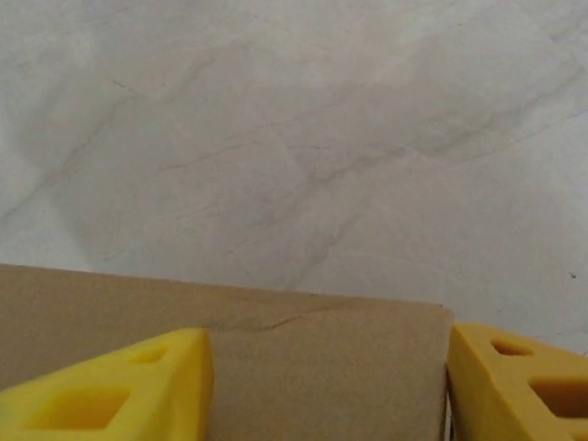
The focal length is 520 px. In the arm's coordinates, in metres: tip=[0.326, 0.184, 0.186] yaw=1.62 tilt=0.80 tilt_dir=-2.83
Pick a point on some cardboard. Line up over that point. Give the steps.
Cardboard: pixel (330, 383)
Spot straight below the gripper: (335, 354)
Error right in the image ≈ 0.000 m
Error up in the image ≈ -0.005 m
Image right, in the arm's axes = (cos(yaw), sin(yaw)) = (cos(1.62), sin(1.62)) = (-0.049, 0.999)
Image up, in the arm's axes = (-sin(yaw), cos(yaw)) = (-0.999, -0.049)
Move = error right * image right + error up * image up = 0.000 * (-0.049, 0.999) + (-0.005) * (-0.999, -0.049) = (0.005, 0.000) m
New position = tip + move = (0.326, 0.184) + (0.005, 0.000) = (0.331, 0.184) m
Distance to move = sqrt(0.005^2 + 0.000^2) = 0.005 m
Lined up before the move (within 0.02 m)? 0.005 < 0.02, so yes
